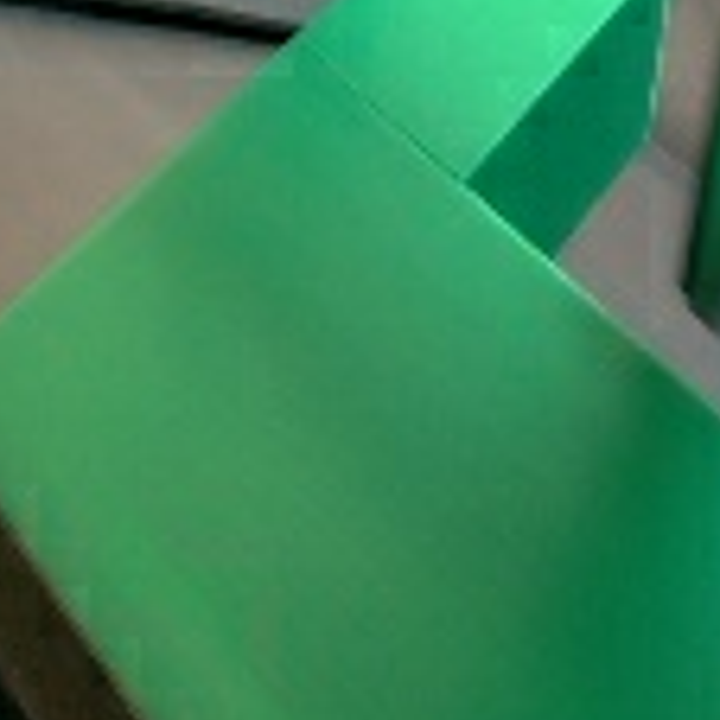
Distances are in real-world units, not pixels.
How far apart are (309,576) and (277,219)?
0.035m

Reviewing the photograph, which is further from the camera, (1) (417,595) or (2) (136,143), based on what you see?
(2) (136,143)

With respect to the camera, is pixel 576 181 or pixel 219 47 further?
pixel 219 47

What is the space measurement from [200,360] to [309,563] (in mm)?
23

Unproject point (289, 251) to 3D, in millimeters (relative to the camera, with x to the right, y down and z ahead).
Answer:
(-8, -10, 120)

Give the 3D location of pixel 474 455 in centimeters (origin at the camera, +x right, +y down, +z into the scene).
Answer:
(1.2, 0.8, 10.7)

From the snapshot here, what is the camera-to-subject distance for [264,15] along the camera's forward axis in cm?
36.5

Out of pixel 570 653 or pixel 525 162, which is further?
pixel 525 162

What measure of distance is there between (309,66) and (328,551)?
5.3 cm

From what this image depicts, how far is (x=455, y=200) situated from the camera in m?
0.121

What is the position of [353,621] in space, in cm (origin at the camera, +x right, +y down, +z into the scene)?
(0.0, 1.9, 10.1)

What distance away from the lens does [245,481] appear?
109 millimetres

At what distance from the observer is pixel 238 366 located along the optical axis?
11.5 centimetres

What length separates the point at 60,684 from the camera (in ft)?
0.295

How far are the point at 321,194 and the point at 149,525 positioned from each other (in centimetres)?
3.7

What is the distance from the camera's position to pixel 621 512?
10.2 centimetres

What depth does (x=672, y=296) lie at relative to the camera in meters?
0.366

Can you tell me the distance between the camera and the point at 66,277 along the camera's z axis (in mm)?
123

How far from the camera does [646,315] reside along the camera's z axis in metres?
0.336

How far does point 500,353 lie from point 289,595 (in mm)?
30

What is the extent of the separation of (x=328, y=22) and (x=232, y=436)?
1.95 inches

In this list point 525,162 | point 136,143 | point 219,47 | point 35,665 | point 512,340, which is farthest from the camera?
point 219,47

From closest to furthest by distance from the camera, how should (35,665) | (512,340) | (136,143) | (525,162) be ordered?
(35,665)
(512,340)
(525,162)
(136,143)
